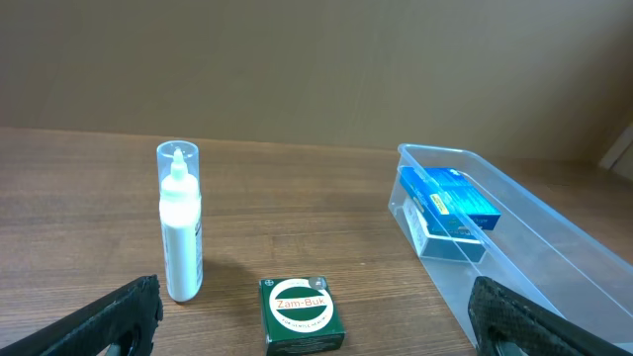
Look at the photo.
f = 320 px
Query: To drag the container near <546, 260> toward the middle of the image, which side of it do you hold, right or left?
Result: Left
Query: Gust hitting the container near <546, 260> on its outward-facing side: would it move left or right in the photo?
Result: Left
